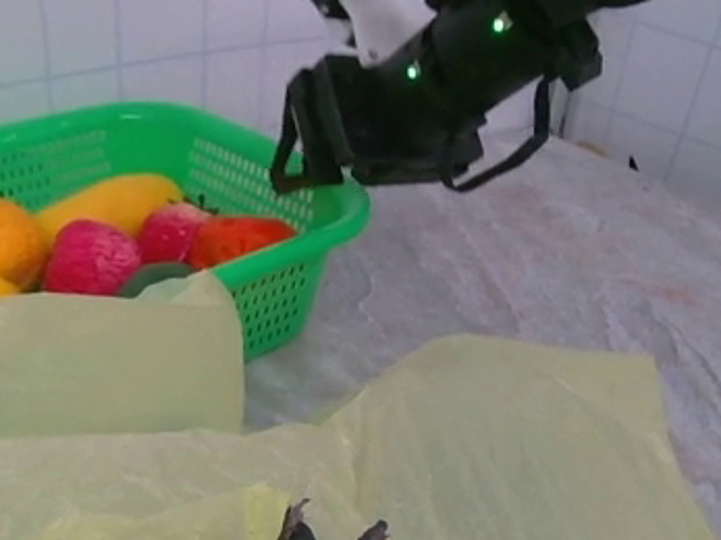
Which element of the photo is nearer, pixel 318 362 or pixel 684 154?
pixel 318 362

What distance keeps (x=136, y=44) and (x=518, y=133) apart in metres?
0.437

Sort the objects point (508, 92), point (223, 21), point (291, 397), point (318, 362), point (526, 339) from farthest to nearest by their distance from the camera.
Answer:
point (223, 21)
point (526, 339)
point (318, 362)
point (291, 397)
point (508, 92)

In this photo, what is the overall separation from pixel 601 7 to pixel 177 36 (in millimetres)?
423

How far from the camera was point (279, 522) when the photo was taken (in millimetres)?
91

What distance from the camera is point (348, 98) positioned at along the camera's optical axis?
1.467 ft

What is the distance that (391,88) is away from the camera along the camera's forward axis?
0.435 m

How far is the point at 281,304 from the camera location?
0.483 metres

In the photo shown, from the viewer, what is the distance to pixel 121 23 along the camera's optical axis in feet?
2.112

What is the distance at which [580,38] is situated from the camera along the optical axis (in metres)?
0.371

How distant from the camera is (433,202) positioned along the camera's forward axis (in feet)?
2.422

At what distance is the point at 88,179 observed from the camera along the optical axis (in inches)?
23.70

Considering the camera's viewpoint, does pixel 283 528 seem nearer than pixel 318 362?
Yes

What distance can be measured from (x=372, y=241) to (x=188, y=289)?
0.301 metres

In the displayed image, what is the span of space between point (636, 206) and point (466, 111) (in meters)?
0.398

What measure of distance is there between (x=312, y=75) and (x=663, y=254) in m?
0.368

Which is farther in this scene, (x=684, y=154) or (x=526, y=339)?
(x=684, y=154)

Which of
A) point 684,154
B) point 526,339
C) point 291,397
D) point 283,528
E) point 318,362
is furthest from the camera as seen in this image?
point 684,154

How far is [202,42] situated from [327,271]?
9.42 inches

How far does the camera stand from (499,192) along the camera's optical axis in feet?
2.535

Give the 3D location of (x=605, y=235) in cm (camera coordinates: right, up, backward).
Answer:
(20.2, 2.8, -71.1)

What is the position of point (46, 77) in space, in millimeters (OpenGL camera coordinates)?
(-249, 153, -625)

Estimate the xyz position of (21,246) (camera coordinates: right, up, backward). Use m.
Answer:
(-0.216, 0.015, -0.497)
